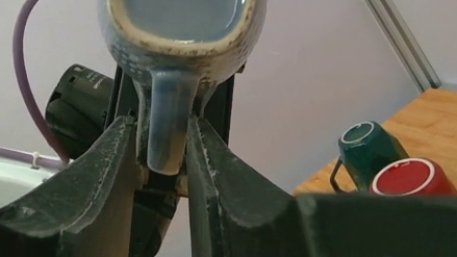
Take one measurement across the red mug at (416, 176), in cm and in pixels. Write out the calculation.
Actual size ≈ 7.6 cm
Endpoints: (375, 177), (446, 176)
Size in the image = √((446 − 375)² + (177 − 176)²) = 71 px
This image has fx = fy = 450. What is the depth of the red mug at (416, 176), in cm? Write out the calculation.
Distance = focal length × actual size / size in the image = 450 × 7.6 / 71 = 48.2 cm
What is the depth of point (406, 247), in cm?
3.2
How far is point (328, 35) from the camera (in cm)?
84.4
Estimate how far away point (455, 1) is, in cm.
67.7
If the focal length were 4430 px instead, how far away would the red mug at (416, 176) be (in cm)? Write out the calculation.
Distance = focal length × actual size / size in the image = 4430 × 7.6 / 71 = 474.2 cm
